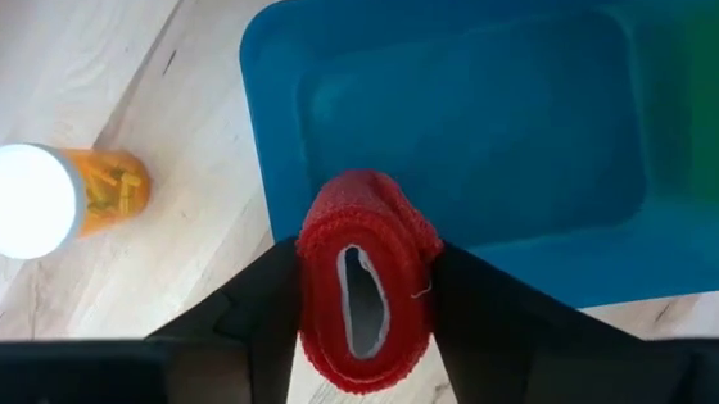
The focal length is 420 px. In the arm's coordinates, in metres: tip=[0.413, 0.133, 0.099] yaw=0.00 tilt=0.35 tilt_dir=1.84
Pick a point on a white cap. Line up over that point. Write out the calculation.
White cap: at (49, 199)
Going straight down, the gripper lands at: (365, 250)
Offset right in the picture ≈ -0.121 m
Offset up in the picture ≈ 0.011 m
Picture right, in the arm's axes = (cos(yaw), sin(yaw)) = (cos(0.00), sin(0.00)) = (1.000, 0.000)
Picture up, in the arm's axes = (-sin(yaw), cos(yaw)) = (0.000, 1.000)
Move = offset right × picture right + offset up × picture up = -0.121 × (1.000, 0.000) + 0.011 × (0.000, 1.000) = (-0.121, 0.011) m
Target = tip + move = (0.413, 0.133) + (-0.121, 0.011) = (0.292, 0.144) m
Length of the move = √((-0.121)² + 0.011²) = 0.121 m
Lined up already (within 0.02 m)? 0.121 ≥ 0.02, so no
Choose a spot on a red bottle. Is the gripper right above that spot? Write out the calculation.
Red bottle: at (361, 287)
Going straight down, the gripper lands at: (365, 250)
Offset right in the picture ≈ -0.001 m
Offset up in the picture ≈ -0.004 m
Picture right, in the arm's axes = (cos(yaw), sin(yaw)) = (cos(0.00), sin(0.00)) = (1.000, 0.000)
Picture up, in the arm's axes = (-sin(yaw), cos(yaw)) = (0.000, 1.000)
Move = offset right × picture right + offset up × picture up = -0.001 × (1.000, 0.000) + (-0.004) × (0.000, 1.000) = (-0.001, -0.004) m
Target = tip + move = (0.413, 0.133) + (-0.001, -0.004) = (0.412, 0.129) m
Length of the move = √((-0.001)² + (-0.004)²) = 0.004 m
Lined up (within 0.02 m)? 0.004 < 0.02, so yes
